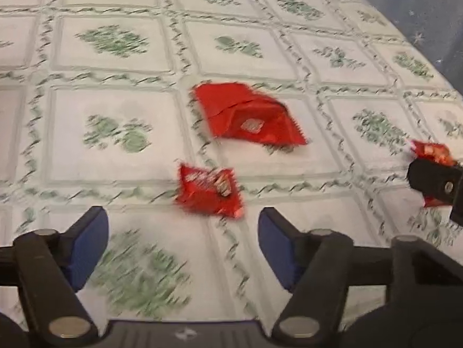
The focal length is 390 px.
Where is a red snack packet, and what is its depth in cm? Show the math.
Position in the image: (238, 112)
Opposite edges: (246, 139), (253, 90)
Span in pixels = √((253 - 246)² + (139 - 90)²) = 49 px
Actual span ≈ 3.0 cm
Distance = focal length · actual span / span in pixels = 390 · 3.0 / 49 = 23.9 cm
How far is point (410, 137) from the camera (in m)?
0.279
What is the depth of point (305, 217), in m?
0.207
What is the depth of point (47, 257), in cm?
8.4
